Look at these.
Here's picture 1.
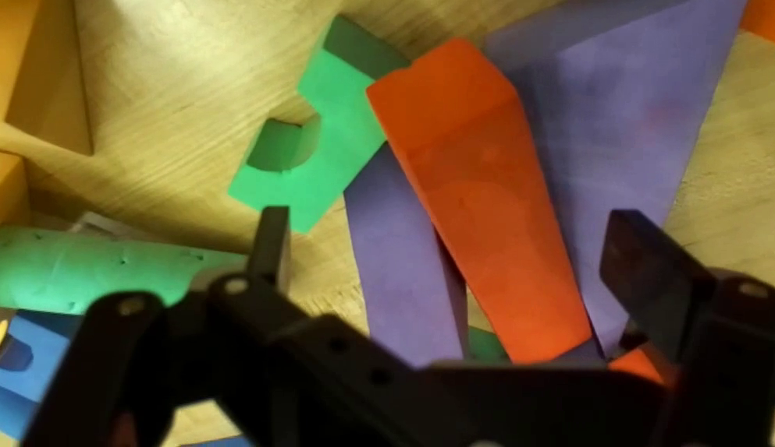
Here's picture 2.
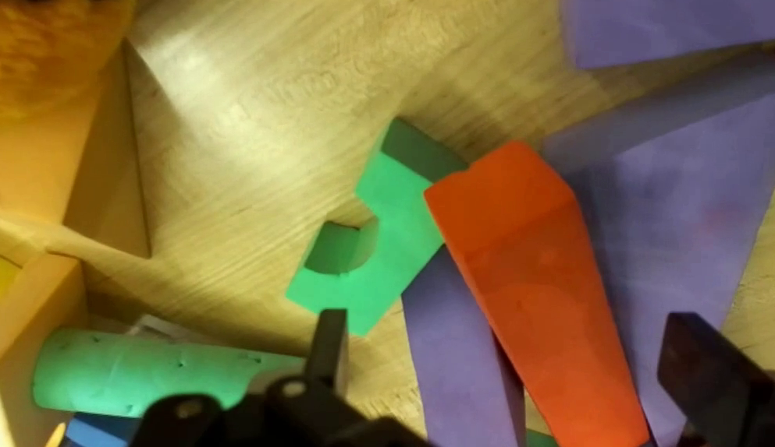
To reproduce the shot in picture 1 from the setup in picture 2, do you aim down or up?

down

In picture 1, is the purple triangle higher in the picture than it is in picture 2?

yes

